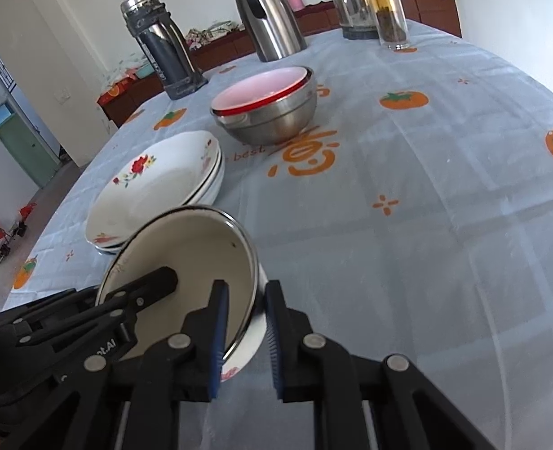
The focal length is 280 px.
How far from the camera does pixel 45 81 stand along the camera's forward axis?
2.334m

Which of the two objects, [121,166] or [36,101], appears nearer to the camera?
[121,166]

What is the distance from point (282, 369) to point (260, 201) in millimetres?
188

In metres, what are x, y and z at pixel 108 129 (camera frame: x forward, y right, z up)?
(2.697, -1.975, 1.147)

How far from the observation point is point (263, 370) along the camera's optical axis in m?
0.146

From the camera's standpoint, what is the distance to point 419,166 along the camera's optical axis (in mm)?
210

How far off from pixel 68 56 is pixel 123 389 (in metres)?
3.823

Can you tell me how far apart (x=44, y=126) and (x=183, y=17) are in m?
4.578

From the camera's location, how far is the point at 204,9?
1976 millimetres

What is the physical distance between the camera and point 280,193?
0.807ft

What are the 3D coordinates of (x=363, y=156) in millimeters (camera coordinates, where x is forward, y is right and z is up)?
(243, 82, 63)

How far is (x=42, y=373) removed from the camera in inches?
2.32

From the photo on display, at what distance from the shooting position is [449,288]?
0.457 feet

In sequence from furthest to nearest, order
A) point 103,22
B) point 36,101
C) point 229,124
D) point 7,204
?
point 7,204
point 36,101
point 103,22
point 229,124

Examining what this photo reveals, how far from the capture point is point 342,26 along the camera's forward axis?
55.1 centimetres

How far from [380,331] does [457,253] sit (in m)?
0.073

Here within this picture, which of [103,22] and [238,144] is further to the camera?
[103,22]

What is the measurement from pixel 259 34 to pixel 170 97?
0.305 meters

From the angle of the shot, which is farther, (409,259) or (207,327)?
(409,259)

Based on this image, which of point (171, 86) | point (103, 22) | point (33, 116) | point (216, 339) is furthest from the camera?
point (33, 116)

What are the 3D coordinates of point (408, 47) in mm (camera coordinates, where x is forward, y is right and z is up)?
(414, 271, 341)

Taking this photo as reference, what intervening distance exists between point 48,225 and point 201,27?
256.8 centimetres

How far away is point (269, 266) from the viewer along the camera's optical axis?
0.647ft
